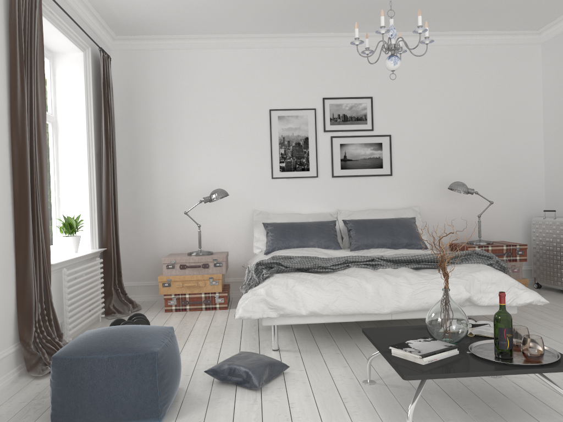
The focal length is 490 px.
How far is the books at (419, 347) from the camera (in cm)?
235.5
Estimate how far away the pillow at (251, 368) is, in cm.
299.1
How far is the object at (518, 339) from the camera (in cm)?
238.9
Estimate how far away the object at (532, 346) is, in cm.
221.8
